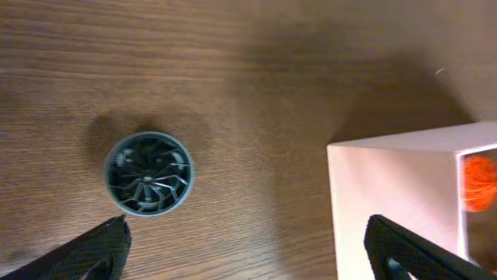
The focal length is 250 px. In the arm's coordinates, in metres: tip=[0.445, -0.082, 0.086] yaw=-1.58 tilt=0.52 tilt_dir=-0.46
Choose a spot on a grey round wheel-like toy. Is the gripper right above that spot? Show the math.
Grey round wheel-like toy: at (147, 173)
Going straight down, the gripper lands at: (216, 186)
Offset right in the picture ≈ -0.046 m
Offset up in the picture ≈ 0.013 m
Picture right, in the arm's axes = (cos(yaw), sin(yaw)) = (cos(-1.58), sin(-1.58)) = (-0.009, -1.000)
Picture up, in the arm's axes = (-sin(yaw), cos(yaw)) = (1.000, -0.009)
Move = offset right * picture right + offset up * picture up = -0.046 * (-0.009, -1.000) + 0.013 * (1.000, -0.009) = (0.013, 0.046) m
Target = tip + move = (0.445, -0.082) + (0.013, 0.046) = (0.458, -0.036) m
Distance to move = sqrt(0.013^2 + 0.046^2) = 0.048 m
Lined up (within 0.02 m)? 0.048 >= 0.02, so no
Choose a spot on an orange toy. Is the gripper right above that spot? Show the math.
Orange toy: at (480, 183)
Going straight down, the gripper lands at: (216, 186)
Offset right in the picture ≈ 0.232 m
Offset up in the picture ≈ -0.001 m
Picture right, in the arm's axes = (cos(yaw), sin(yaw)) = (cos(-1.58), sin(-1.58)) = (-0.009, -1.000)
Picture up, in the arm's axes = (-sin(yaw), cos(yaw)) = (1.000, -0.009)
Move = offset right * picture right + offset up * picture up = 0.232 * (-0.009, -1.000) + (-0.001) * (1.000, -0.009) = (-0.003, -0.232) m
Target = tip + move = (0.445, -0.082) + (-0.003, -0.232) = (0.442, -0.314) m
Distance to move = sqrt((-0.003)^2 + (-0.232)^2) = 0.232 m
Lined up (within 0.02 m)? 0.232 >= 0.02, so no
